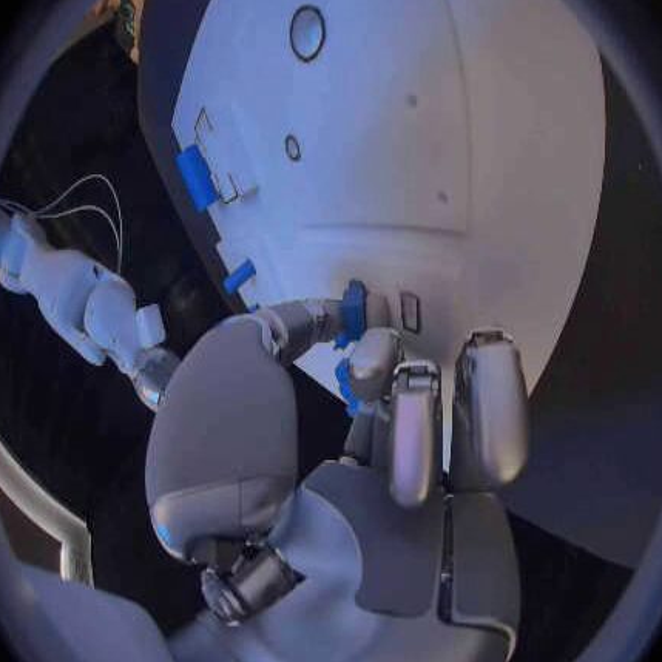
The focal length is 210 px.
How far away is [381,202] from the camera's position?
0.09m

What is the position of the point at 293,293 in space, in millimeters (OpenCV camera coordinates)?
(-37, -30, 207)

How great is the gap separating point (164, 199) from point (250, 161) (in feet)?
1.72

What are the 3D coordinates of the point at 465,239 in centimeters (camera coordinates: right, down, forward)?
(5.4, -3.0, 7.2)

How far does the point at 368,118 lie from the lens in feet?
0.22

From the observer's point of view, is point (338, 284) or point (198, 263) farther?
point (198, 263)

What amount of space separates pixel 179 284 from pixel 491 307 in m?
0.72

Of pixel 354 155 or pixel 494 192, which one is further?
pixel 354 155

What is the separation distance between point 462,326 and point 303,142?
11.2 cm

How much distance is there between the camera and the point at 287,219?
14.6 centimetres

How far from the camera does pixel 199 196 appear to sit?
179 millimetres

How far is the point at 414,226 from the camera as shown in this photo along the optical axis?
0.09m

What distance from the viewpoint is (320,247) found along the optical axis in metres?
0.14

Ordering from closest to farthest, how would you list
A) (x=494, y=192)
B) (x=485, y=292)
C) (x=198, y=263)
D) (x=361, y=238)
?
1. (x=494, y=192)
2. (x=485, y=292)
3. (x=361, y=238)
4. (x=198, y=263)

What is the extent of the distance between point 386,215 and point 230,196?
0.13 meters

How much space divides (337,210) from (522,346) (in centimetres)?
10.9

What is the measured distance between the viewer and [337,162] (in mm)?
88

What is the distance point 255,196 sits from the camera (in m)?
0.16

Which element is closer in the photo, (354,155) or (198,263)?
(354,155)

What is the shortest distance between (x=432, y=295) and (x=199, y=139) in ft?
0.71

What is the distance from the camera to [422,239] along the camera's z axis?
86 millimetres

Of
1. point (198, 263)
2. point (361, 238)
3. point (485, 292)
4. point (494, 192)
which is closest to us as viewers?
point (494, 192)

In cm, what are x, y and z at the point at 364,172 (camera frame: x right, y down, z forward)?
(1.5, -5.6, 8.2)
